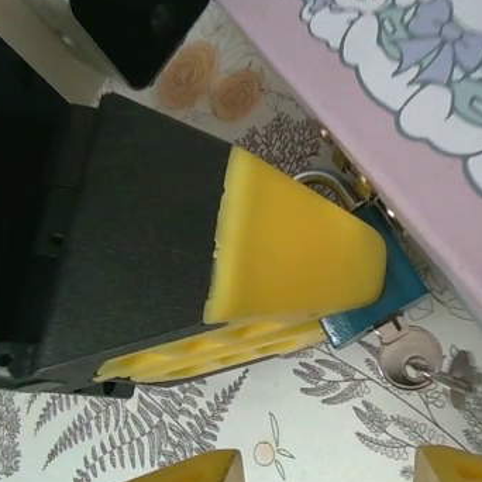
If a crop mistakenly cut the silver key at (409,355) out of the photo, which half was removed, left or right?
1. right
2. left
1
Someone says the silver key at (409,355) is farther from the camera than the padlock. Are they right?
1. yes
2. no
1
To touch the silver key at (409,355), would the camera have to travel farther than the padlock is from it?
1. no
2. yes
2
